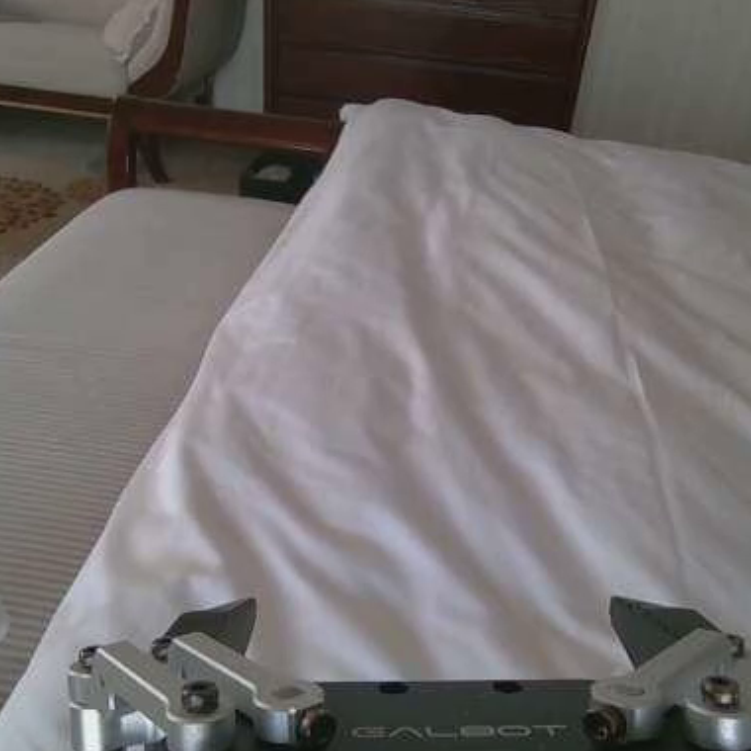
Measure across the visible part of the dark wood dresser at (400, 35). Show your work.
Actual size ≈ 114.0 cm
Opposite edges: (268, 33), (588, 39)
Size in the image = sqrt((588 - 268)^2 + (39 - 33)^2) = 320 px
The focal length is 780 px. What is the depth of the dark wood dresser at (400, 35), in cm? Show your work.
Distance from the camera = focal length * actual size / size in the image = 780 * 114.0 / 320 = 277.9 cm
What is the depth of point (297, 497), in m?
0.546
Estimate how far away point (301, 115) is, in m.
2.939
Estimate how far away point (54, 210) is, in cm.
251.6
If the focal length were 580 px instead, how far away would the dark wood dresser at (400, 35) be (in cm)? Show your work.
Distance from the camera = focal length * actual size / size in the image = 580 * 114.0 / 320 = 206.6 cm
